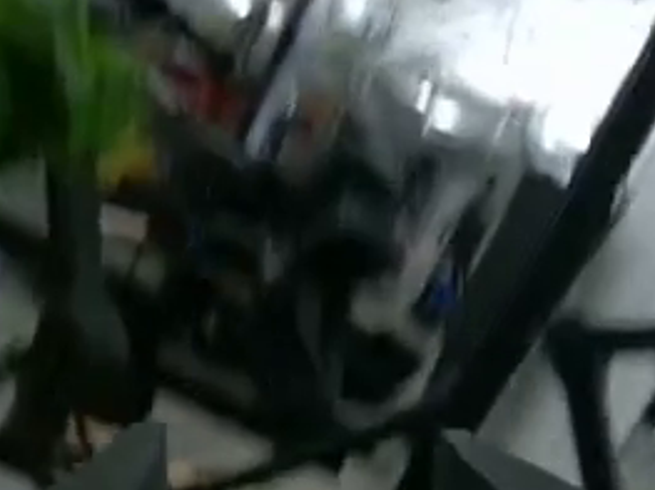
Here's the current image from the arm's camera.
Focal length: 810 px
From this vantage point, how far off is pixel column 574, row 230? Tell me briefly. Pixel column 574, row 230 sits about 0.749 metres away.
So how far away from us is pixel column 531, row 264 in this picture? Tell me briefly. Roughly 0.754 metres from the viewpoint.
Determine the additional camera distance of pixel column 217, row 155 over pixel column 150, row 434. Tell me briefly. Looks like 0.519 metres.
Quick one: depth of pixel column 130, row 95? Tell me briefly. Roughly 0.556 metres from the viewpoint.
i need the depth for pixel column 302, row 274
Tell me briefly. Roughly 0.531 metres from the viewpoint.
